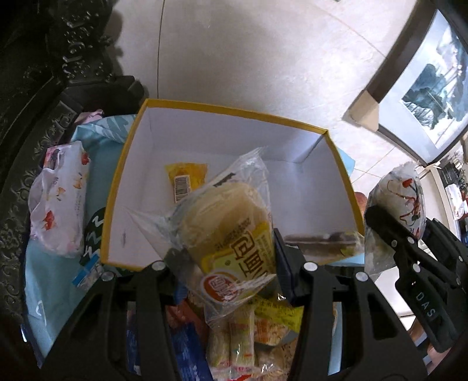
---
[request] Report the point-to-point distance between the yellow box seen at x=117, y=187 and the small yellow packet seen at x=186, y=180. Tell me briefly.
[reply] Best guess: 11.3 cm.
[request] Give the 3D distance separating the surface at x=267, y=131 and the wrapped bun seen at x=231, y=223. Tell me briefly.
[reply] 25.3 cm
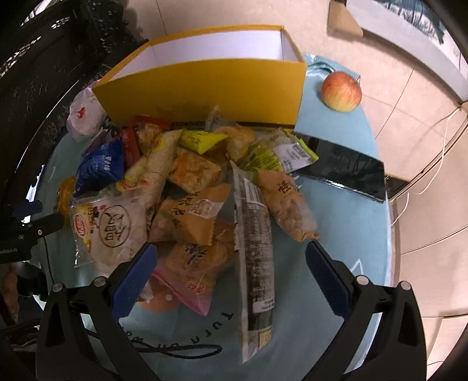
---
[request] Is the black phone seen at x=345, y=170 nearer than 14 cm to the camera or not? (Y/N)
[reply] N
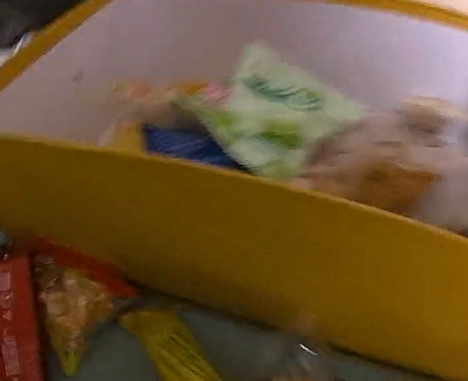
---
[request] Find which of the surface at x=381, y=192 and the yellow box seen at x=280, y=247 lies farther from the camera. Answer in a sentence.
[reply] The surface at x=381, y=192 lies farther out.
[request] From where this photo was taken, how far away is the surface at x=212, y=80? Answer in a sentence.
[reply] It's 38.7 cm away.
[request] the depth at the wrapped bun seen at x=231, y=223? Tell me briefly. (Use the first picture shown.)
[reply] 8.2 cm or so.
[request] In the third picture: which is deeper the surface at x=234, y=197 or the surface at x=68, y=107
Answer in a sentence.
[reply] That's the surface at x=68, y=107.
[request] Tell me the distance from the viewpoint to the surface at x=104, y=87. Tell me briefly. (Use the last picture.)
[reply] 34.6 cm.
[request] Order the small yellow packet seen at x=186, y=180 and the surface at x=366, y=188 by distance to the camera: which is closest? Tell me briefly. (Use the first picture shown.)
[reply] Closer: the small yellow packet seen at x=186, y=180
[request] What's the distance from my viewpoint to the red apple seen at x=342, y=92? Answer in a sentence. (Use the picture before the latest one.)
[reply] The depth is 22.7 cm.
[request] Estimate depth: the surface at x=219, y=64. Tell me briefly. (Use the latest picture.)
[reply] 37.0 cm.
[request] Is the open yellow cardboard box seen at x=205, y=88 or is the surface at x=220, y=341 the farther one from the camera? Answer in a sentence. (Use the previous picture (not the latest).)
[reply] The open yellow cardboard box seen at x=205, y=88 is more distant.
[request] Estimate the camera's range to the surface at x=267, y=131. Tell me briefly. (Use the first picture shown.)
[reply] Roughly 29.9 cm from the viewpoint.
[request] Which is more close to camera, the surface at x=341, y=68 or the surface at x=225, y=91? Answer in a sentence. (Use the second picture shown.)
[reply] The surface at x=225, y=91 is closer to the camera.
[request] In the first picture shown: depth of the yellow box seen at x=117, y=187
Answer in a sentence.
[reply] I'd say 16.1 cm.
